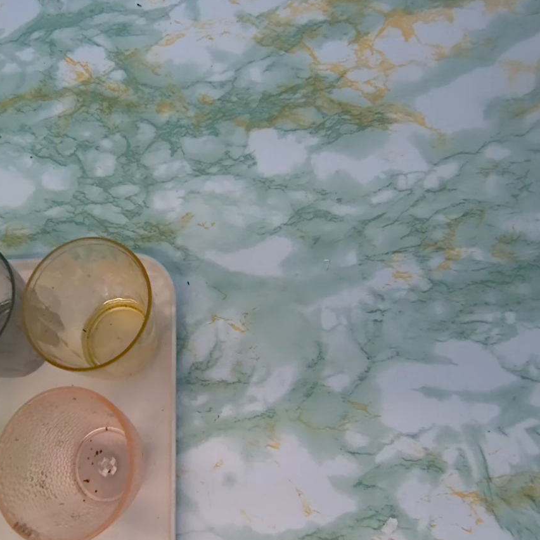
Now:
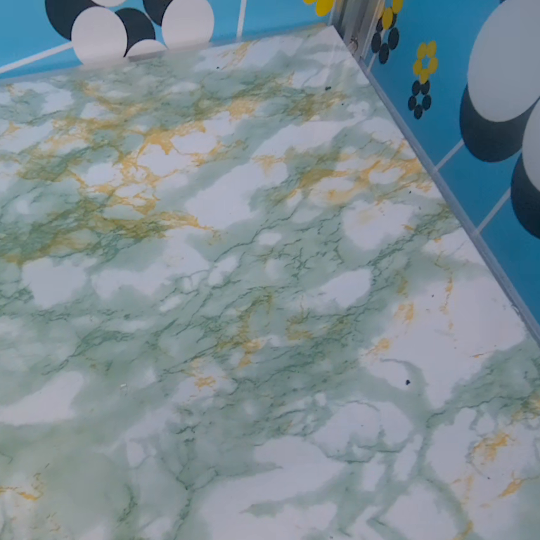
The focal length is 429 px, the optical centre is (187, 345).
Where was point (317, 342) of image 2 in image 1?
[520, 266]
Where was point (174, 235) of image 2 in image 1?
[398, 130]
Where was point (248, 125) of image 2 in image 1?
[503, 22]
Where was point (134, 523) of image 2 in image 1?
[319, 372]
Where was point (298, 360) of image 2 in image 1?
[497, 277]
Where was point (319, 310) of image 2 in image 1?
[531, 235]
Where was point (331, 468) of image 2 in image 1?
[504, 377]
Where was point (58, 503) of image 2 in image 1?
[259, 341]
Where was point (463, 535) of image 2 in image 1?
out of view
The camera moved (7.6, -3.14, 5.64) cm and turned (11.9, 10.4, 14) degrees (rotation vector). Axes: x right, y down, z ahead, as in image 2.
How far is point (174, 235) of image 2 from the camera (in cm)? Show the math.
Match in image 1: (398, 130)
Lens distortion: small, but non-square pixels can throw off triangulation
Depth by eye ≈ 32.5 cm
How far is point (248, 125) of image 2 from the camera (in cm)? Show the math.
Match in image 1: (503, 22)
Lens distortion: small, but non-square pixels can throw off triangulation
Depth by eye ≈ 37.5 cm
